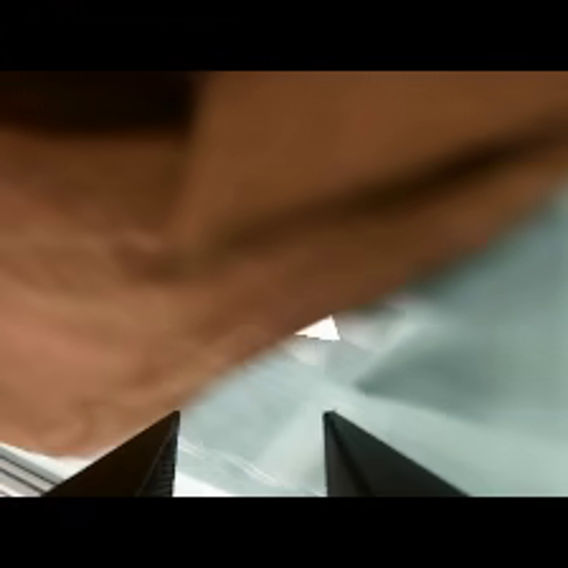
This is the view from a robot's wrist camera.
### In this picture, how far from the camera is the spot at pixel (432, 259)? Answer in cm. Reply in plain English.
The spot at pixel (432, 259) sits 13.5 cm from the camera.

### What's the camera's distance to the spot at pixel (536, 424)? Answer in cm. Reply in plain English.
The depth of the spot at pixel (536, 424) is 14.4 cm.

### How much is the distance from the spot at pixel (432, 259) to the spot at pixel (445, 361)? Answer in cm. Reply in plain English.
distance from the spot at pixel (432, 259) to the spot at pixel (445, 361) is roughly 2.9 cm

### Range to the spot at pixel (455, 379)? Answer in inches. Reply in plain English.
Measured from the camera, the spot at pixel (455, 379) is 5.9 in away.

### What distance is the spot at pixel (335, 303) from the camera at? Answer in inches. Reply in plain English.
The distance from the camera to the spot at pixel (335, 303) is 6.2 in.

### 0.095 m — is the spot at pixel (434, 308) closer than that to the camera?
no

